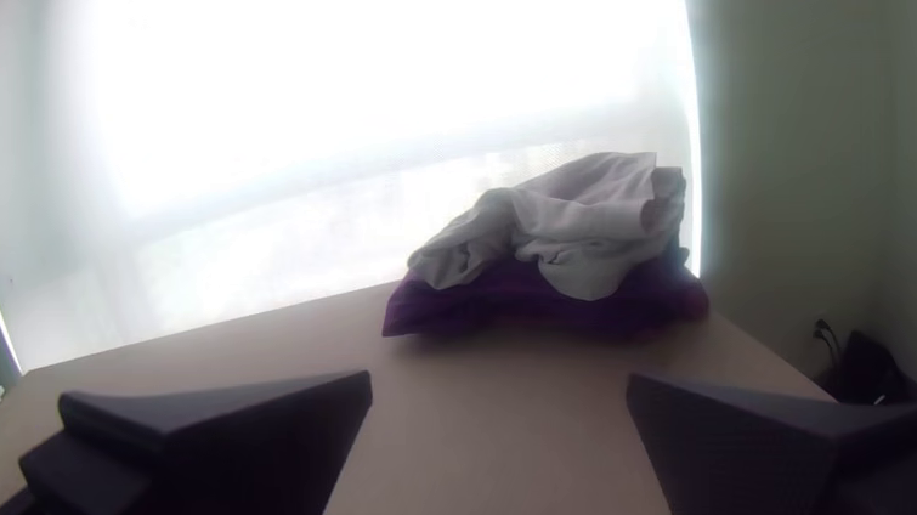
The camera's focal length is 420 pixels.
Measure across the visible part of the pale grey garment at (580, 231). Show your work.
True size: about 23.9 cm
Opposite edges: (430, 284), (683, 196)
Size in pixels = sqrt((683 - 430)^2 + (284 - 196)^2) = 268 px
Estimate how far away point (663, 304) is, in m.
0.318
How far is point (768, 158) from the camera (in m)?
0.781
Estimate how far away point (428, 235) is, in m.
0.751
